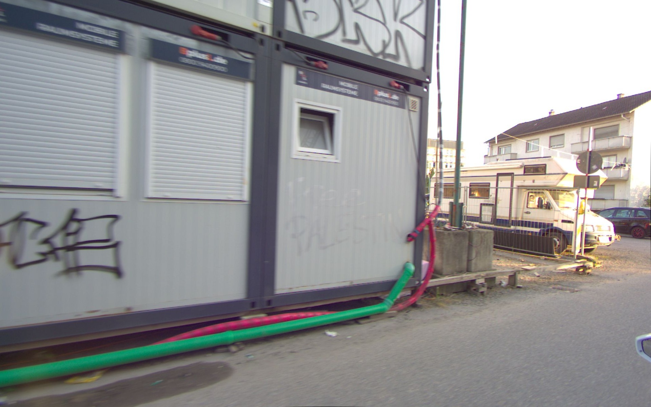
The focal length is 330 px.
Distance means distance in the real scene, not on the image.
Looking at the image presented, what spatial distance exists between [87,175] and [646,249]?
16.8 m

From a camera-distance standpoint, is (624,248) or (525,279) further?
(624,248)

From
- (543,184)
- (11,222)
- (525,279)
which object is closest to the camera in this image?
(11,222)

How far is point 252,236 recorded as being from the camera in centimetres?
349

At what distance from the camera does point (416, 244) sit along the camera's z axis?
15.8ft

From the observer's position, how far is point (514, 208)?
459 inches

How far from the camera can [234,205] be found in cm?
344

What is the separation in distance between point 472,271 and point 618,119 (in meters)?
37.1

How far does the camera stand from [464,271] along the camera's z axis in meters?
5.77

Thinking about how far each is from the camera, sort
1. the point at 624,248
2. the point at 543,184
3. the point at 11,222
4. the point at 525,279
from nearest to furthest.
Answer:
the point at 11,222 → the point at 525,279 → the point at 543,184 → the point at 624,248

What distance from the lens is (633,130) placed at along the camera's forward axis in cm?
3051

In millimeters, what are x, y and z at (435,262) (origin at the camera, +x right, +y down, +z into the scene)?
(1787, 898, 5549)

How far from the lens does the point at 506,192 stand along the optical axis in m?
11.8

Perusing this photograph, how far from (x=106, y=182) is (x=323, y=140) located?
2307 mm

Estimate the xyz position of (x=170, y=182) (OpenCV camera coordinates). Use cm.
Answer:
(-147, -21, 310)

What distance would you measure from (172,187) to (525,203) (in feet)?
38.5

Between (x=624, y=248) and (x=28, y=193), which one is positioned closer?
(x=28, y=193)

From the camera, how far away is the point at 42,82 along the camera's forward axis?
2.60 meters

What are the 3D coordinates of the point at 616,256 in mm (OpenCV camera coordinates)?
(8660, 1453, 10010)

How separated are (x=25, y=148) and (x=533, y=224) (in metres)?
12.6

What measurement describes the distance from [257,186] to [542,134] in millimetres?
44726

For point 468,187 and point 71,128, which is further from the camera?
point 468,187

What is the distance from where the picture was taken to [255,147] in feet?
11.5
